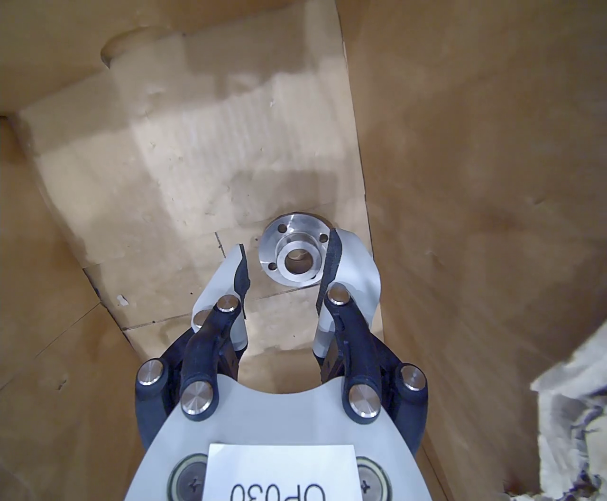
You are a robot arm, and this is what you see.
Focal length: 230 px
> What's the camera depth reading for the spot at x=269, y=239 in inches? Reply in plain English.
The spot at x=269, y=239 lies at roughly 20.6 in from the camera.
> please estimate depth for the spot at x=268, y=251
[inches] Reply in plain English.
The range from the camera to the spot at x=268, y=251 is 20.9 in.
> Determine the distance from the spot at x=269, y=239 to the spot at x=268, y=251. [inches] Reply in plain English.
The 3D distance between the spot at x=269, y=239 and the spot at x=268, y=251 comes to 1.1 in.
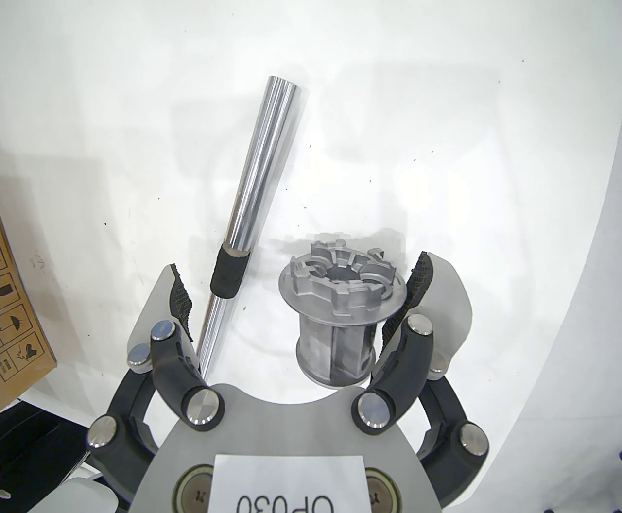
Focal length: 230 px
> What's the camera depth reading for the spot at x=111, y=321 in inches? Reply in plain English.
The spot at x=111, y=321 lies at roughly 8.4 in from the camera.
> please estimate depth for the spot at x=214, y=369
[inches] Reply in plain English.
The range from the camera to the spot at x=214, y=369 is 7.7 in.
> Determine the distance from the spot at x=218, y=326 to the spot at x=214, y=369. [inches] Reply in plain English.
The 3D distance between the spot at x=218, y=326 and the spot at x=214, y=369 comes to 2.4 in.
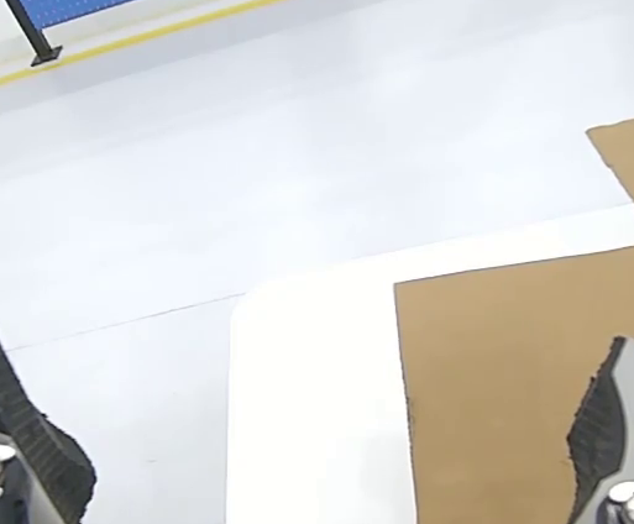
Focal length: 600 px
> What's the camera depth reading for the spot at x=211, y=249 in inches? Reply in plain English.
The spot at x=211, y=249 lies at roughly 63.5 in from the camera.
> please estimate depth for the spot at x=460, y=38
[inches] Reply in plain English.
The range from the camera to the spot at x=460, y=38 is 84.4 in.
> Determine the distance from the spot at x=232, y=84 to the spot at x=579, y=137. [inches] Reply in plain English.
The 3D distance between the spot at x=232, y=84 and the spot at x=579, y=137 comes to 48.3 in.
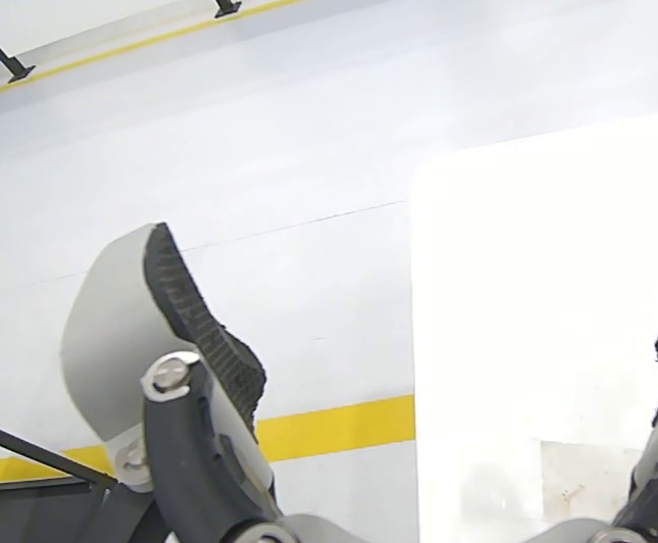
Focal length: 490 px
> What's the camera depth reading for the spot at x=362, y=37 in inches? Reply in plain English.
The spot at x=362, y=37 lies at roughly 83.9 in from the camera.
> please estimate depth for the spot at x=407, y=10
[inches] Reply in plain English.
The range from the camera to the spot at x=407, y=10 is 85.1 in.
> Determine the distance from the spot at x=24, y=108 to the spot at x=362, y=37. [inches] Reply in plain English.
The 3D distance between the spot at x=24, y=108 and the spot at x=362, y=37 comes to 73.6 in.
